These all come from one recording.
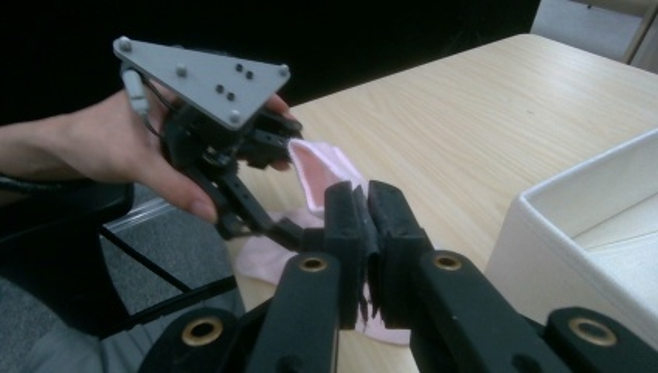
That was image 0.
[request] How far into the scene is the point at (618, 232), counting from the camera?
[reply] 10.6 inches.
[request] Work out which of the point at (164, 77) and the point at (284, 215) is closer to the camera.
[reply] The point at (164, 77).
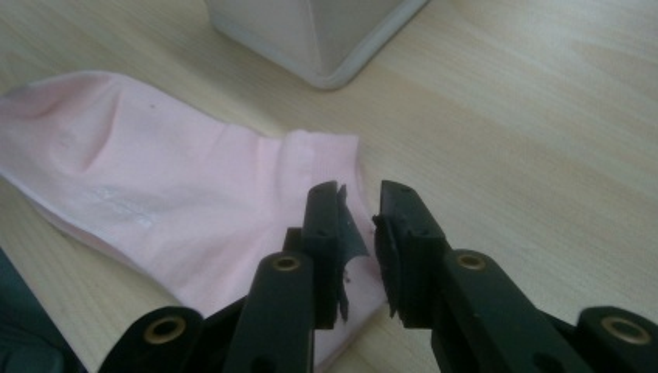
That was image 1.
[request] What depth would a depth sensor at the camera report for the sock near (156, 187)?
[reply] 5.9 inches.
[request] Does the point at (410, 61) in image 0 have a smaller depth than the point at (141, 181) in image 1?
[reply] Nope.
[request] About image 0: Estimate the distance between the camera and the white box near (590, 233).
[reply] 10.7 inches.
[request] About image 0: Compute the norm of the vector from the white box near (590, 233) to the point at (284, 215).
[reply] 10.3 inches.
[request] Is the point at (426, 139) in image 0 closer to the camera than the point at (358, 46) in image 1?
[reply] Nope.
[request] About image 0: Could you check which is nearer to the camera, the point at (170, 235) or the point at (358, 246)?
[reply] The point at (358, 246).
